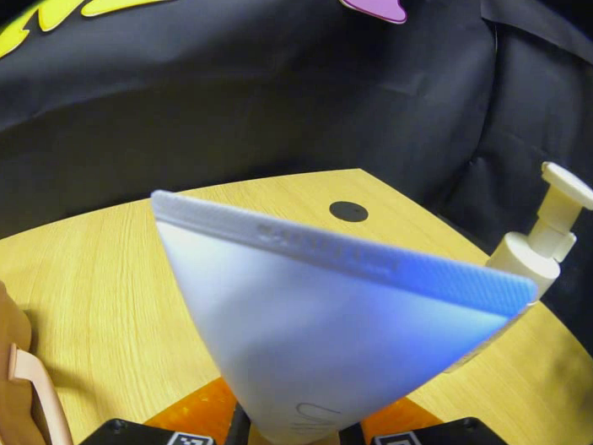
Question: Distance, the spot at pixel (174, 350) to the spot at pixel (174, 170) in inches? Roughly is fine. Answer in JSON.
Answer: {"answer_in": 11}

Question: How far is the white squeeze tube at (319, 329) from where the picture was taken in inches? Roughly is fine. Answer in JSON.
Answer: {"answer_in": 2}

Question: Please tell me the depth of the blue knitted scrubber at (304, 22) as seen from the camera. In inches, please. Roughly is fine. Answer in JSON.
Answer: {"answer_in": null}

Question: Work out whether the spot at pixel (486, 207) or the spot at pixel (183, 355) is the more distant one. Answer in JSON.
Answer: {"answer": "spot at pixel (486, 207)"}

